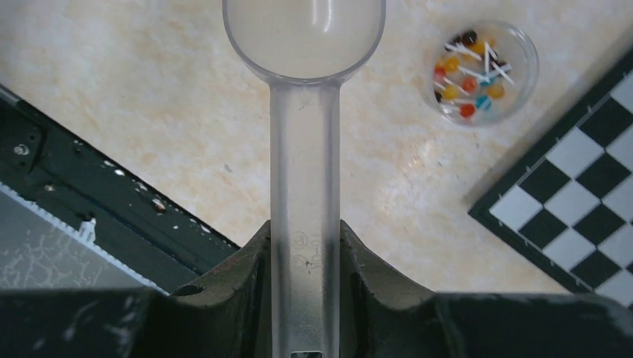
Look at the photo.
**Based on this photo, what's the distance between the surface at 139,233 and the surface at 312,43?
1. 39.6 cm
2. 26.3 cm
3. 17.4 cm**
1

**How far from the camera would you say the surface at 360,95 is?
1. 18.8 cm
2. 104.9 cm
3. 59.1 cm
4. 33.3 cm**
4

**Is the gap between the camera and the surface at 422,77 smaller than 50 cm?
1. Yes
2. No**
1

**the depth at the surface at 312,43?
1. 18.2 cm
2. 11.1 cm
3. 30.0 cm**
2

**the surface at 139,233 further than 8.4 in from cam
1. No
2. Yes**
2

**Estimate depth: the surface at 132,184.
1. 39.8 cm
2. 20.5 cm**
1

